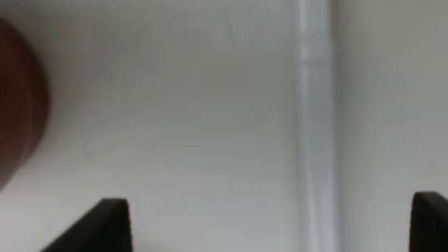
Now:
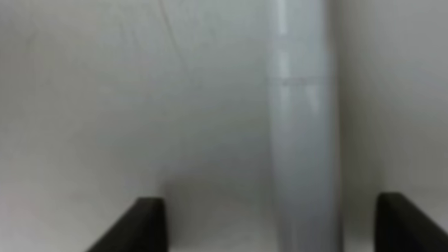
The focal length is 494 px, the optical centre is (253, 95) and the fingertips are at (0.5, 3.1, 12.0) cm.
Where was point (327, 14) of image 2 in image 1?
[331, 21]
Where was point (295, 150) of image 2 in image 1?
[310, 107]
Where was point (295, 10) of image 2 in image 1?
[311, 17]
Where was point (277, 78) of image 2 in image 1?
[299, 60]
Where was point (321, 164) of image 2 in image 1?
[327, 117]
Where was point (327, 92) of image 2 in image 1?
[331, 70]
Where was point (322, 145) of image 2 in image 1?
[328, 105]
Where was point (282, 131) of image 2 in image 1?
[302, 95]
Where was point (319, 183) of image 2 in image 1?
[326, 130]
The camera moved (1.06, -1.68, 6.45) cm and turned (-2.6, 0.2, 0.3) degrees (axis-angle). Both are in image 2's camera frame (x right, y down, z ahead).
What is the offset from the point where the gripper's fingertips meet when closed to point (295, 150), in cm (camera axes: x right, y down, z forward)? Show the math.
In image 1: (310, 107)
Lens distortion: small
Without the rotation = (310, 107) rotated by (2.6, -0.2, -0.3) degrees = (308, 84)
Disparity in y = 84 - 150 = -66 px
Pixels from centre = 84 - 95 = -11 px
Depth = (focal length × move down - pixels from centre × move ahead) / disparity = (494 × (-1.68) - (-11) × 6.45) / (-66) = (-829.92 - (-70.95)) / (-66) = -758.97 / (-66) = 11.5 cm
Right of the camera = (x - centre x) × depth / focal length = (295 - 253) × 11.5 / 494 = 1.0 cm
Down from the camera = (y - centre y) × depth / focal length = (150 - 95) × 11.5 / 494 = 1.3 cm
Offset = (right, down, depth) - fingertips = (1.0, 1.3, 11.5) - (0.5, 3.1, 12.0) = (0.5, -1.8, -0.5) cm
Between the fingers? no
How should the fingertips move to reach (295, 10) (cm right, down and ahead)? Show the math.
In image 1: (311, 17)
Lens distortion: small
Without the rotation = (311, 17) rotated by (2.6, -0.2, -0.3) degrees = (309, -6)
Disparity in y = -6 - 10 = -16 px
Pixels from centre = -6 - 95 = -101 px
Depth = (focal length × move down - pixels from centre × move ahead) / disparity = (494 × (-1.68) - (-101) × 6.45) / (-16) = (-829.92 - (-651.45)) / (-16) = -178.47 / (-16) = 11.2 cm
Right of the camera = (x - centre x) × depth / focal length = (295 - 253) × 11.2 / 494 = 1.0 cm
Down from the camera = (y - centre y) × depth / focal length = (10 - 95) × 11.2 / 494 = -1.9 cm
Offset = (right, down, depth) - fingertips = (1.0, -1.9, 11.2) - (0.5, 3.1, 12.0) = (0.5, -5.0, -0.8) cm
Between the fingers? no
